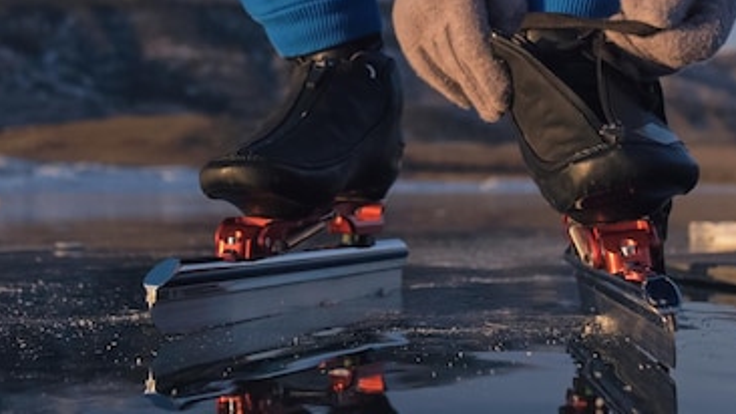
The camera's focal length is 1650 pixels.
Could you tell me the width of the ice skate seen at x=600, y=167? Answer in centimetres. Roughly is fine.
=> Close to 10 cm.
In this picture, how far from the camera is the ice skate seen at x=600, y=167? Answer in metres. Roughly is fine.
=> Roughly 1.05 m.
